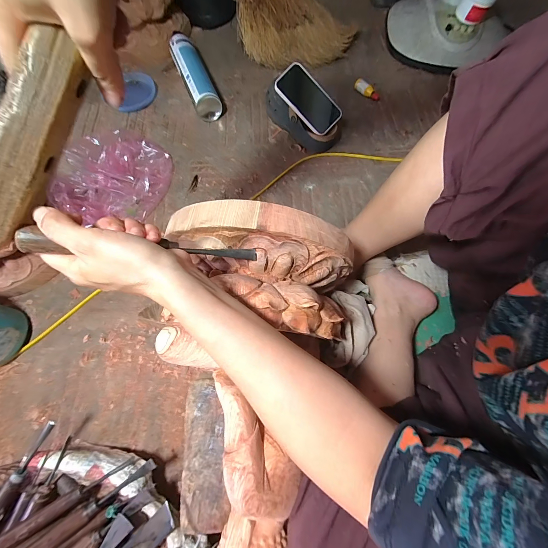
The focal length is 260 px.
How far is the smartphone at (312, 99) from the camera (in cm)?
55.2
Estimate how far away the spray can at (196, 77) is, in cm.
65.4
